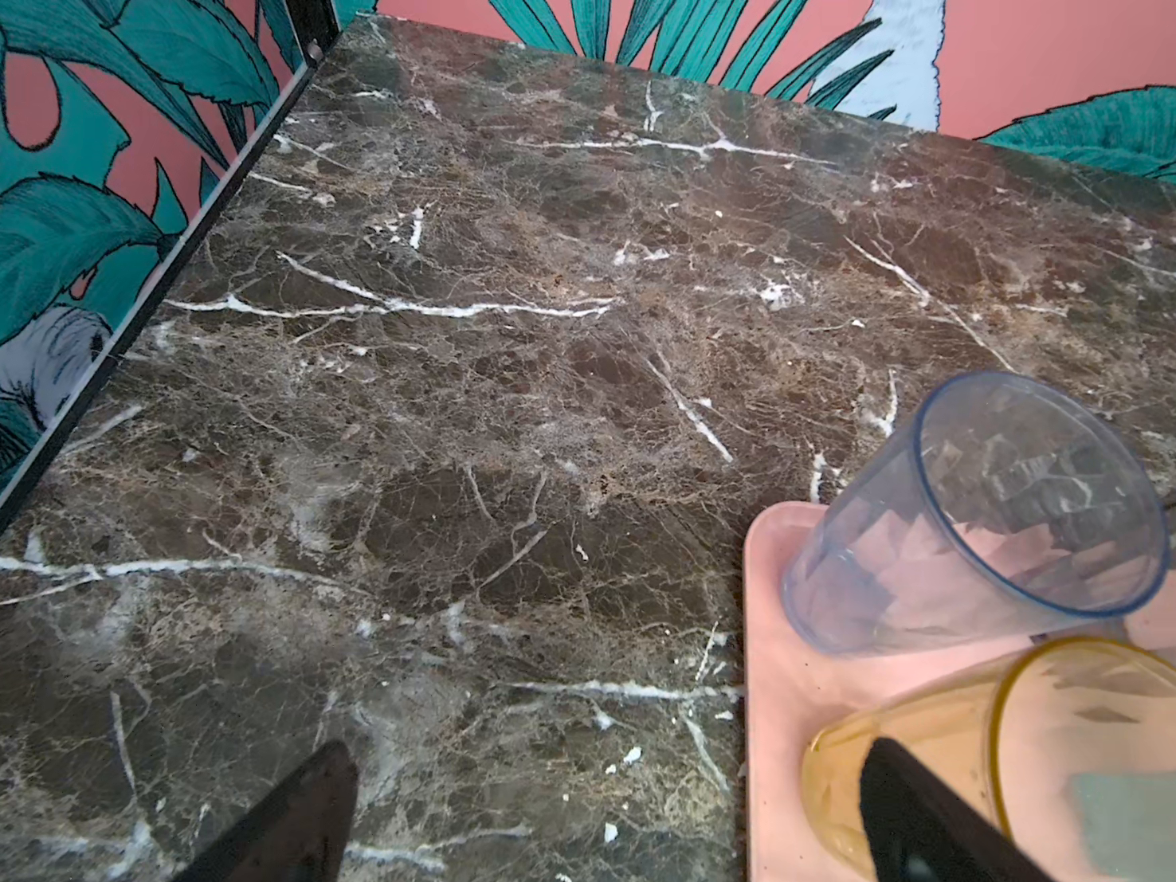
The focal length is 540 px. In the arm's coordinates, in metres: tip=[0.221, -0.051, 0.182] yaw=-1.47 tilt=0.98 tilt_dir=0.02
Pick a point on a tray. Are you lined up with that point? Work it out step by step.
Tray: at (772, 746)
Where the gripper would land if lowered straight down: (548, 778)
Gap right in the image: about 0.108 m
Gap up in the image: about 0.012 m
Image right, in the arm's axes = (cos(yaw), sin(yaw)) = (cos(-1.47), sin(-1.47)) = (0.101, -0.995)
Image up, in the arm's axes = (-sin(yaw), cos(yaw)) = (0.995, 0.101)
Move = gap right * image right + gap up * image up = 0.108 * (0.101, -0.995) + 0.012 * (0.995, 0.101) = (0.023, -0.106) m
New position = tip + move = (0.221, -0.051) + (0.023, -0.106) = (0.244, -0.157) m
Distance to move = sqrt(0.023^2 + (-0.106)^2) = 0.108 m
Lined up (within 0.02 m)? 0.108 >= 0.02, so no
